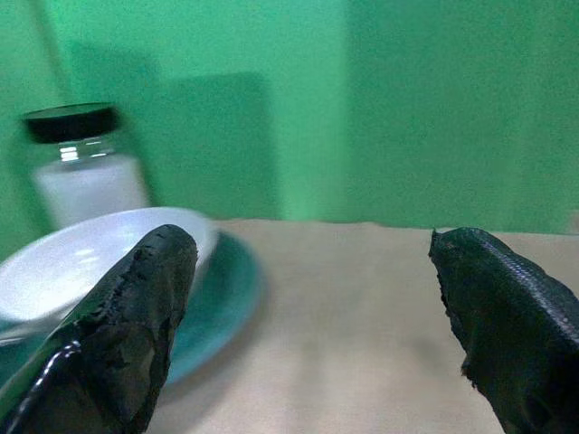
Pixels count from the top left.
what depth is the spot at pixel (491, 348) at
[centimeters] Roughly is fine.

7cm

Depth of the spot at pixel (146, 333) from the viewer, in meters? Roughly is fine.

0.07m

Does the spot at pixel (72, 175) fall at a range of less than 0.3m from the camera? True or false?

False

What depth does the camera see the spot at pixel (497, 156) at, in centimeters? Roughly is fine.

36cm

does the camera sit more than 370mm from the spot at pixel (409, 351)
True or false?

False

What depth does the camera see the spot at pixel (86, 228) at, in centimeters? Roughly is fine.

34cm

